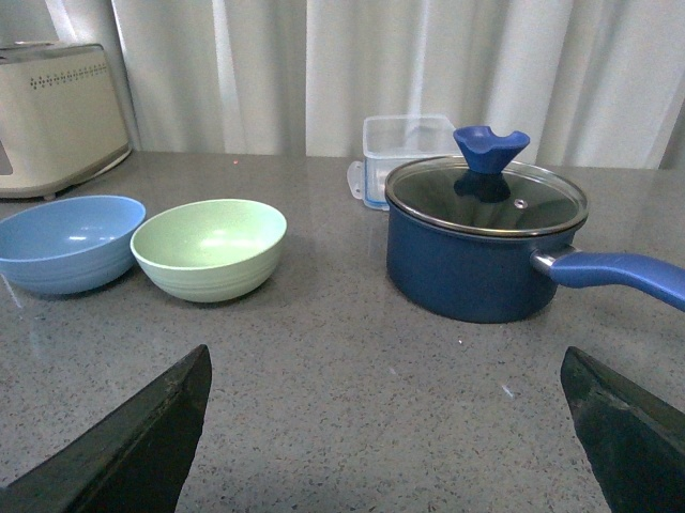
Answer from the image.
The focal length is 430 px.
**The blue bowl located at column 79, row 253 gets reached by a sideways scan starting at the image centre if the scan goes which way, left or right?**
left

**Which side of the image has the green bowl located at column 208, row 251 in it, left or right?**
left

